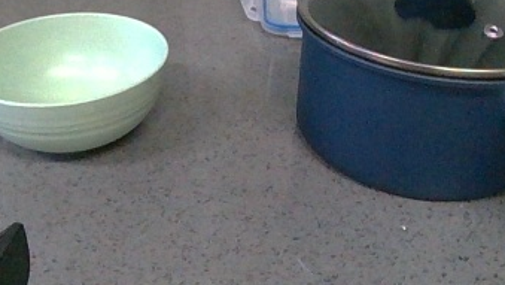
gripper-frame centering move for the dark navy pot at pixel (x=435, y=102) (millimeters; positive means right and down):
108, 82
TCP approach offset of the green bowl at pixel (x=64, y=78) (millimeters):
317
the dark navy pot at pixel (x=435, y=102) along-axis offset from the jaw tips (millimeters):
192
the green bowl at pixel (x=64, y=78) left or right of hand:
left
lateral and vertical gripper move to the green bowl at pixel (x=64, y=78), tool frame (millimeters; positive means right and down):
-119, 133
